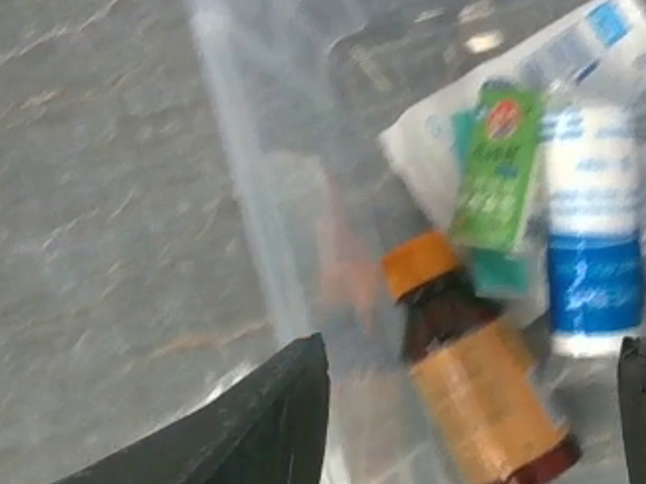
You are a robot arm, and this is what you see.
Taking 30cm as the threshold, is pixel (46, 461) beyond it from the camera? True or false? True
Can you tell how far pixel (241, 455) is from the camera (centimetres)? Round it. ~10cm
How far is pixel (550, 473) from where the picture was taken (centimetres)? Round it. ~28cm
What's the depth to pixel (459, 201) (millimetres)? ~308mm
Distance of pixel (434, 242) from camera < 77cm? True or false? True
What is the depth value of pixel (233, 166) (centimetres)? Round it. ~24cm
